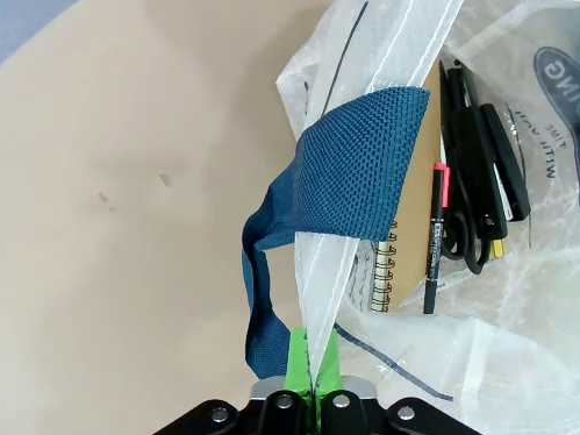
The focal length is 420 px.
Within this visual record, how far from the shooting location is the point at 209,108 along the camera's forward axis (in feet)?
1.150

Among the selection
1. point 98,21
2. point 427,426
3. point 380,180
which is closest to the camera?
point 427,426

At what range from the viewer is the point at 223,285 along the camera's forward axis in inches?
14.64

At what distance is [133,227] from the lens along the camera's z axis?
35.7cm

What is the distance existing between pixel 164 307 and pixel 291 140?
189 mm

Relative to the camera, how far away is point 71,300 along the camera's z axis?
0.360 meters

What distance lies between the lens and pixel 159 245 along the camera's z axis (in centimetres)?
36.2

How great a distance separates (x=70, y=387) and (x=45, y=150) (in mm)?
237

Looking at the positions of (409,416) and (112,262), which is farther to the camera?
(112,262)

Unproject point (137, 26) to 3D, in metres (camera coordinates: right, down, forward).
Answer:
(-0.137, -0.170, 0.334)

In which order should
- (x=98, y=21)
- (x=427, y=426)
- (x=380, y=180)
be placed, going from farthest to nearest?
1. (x=98, y=21)
2. (x=380, y=180)
3. (x=427, y=426)

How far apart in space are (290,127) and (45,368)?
34.3 cm

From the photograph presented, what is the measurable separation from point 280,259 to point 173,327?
4.67 inches

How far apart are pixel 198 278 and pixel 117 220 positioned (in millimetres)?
89

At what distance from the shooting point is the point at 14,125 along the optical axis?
1.091 ft

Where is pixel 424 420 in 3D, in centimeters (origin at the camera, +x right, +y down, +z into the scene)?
(3.3, 5.0, 9.2)

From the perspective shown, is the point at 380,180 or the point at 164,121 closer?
the point at 380,180

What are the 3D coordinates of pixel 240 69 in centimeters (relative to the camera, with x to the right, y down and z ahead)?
(-4.4, -12.8, 34.8)

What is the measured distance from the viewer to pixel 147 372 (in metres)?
0.376

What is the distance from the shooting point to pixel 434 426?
3.53 inches

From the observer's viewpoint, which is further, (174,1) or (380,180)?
(174,1)

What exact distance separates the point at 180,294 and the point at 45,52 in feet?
0.858

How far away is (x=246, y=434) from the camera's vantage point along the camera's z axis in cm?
9.5
